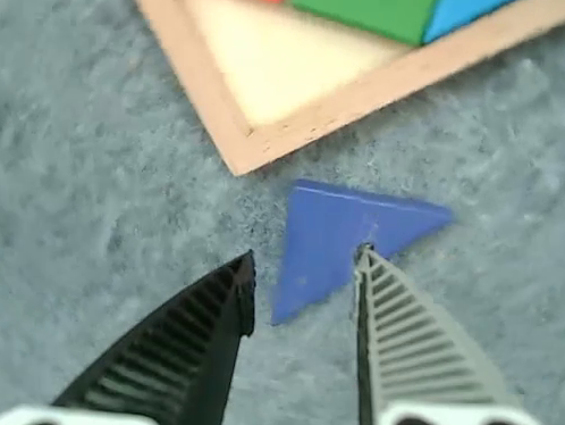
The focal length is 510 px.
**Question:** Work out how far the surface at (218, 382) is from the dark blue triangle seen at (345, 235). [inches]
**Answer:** 2.5 inches

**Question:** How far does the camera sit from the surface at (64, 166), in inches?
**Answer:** 6.4 inches

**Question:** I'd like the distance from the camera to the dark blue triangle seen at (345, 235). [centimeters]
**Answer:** 15.3 centimeters

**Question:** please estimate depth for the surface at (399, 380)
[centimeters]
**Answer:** 8.6 centimeters

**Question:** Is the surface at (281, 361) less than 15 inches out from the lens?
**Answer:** yep

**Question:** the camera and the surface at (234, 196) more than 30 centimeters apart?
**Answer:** nope

